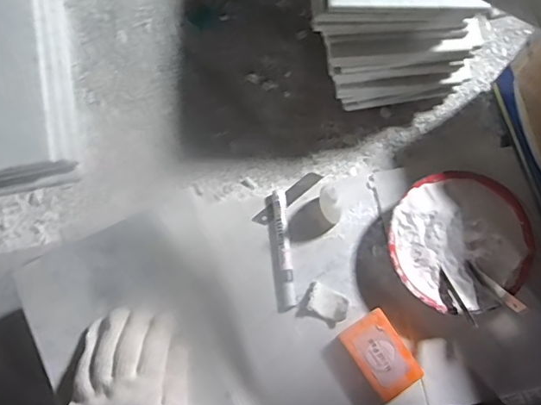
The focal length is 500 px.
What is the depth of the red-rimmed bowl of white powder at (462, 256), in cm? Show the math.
Opposite edges: (471, 172), (471, 323)
Actual size: about 18.1 cm
Apparent size = 323 - 172 = 151 px
Distance = focal length * actual size / apparent size = 500 * 18.1 / 151 = 59.9 cm
